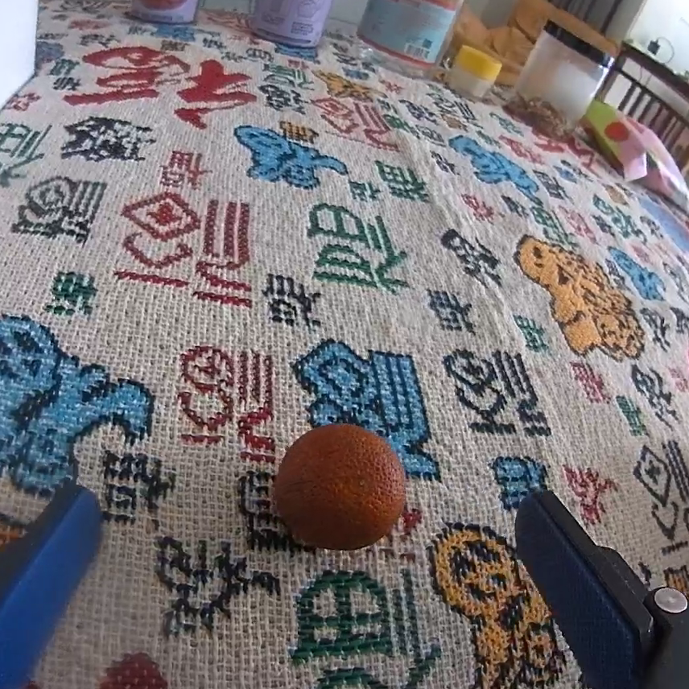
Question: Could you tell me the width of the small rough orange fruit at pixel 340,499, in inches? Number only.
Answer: 1.3

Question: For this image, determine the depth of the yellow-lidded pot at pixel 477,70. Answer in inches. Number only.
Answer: 16.6

